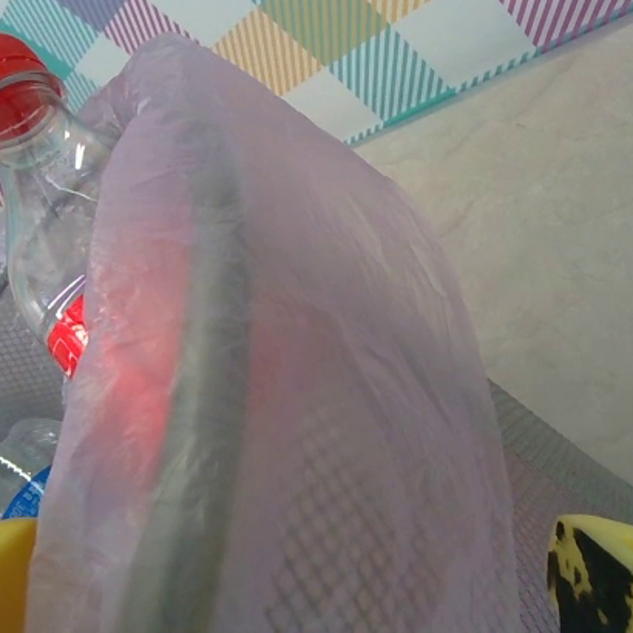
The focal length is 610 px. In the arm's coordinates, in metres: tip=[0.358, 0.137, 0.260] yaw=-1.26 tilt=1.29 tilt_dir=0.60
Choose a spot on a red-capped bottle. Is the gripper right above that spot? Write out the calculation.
Red-capped bottle: pixel (3, 119)
Where the gripper would land: right of the picture
Offset right in the picture ≈ -0.041 m
Offset up in the picture ≈ 0.104 m
Picture right, in the arm's axes = (cos(yaw), sin(yaw)) = (cos(-1.26), sin(-1.26)) = (0.306, -0.952)
Picture up, in the arm's axes = (-sin(yaw), cos(yaw)) = (0.952, 0.306)
Move = offset right × picture right + offset up × picture up = -0.041 × (0.306, -0.952) + 0.104 × (0.952, 0.306) = (0.086, 0.071) m
Target = tip + move = (0.358, 0.137) + (0.086, 0.071) = (0.444, 0.208) m
Distance to move = √(0.086² + 0.071²) = 0.112 m
Lined up (within 0.02 m)? 0.112 ≥ 0.02, so no
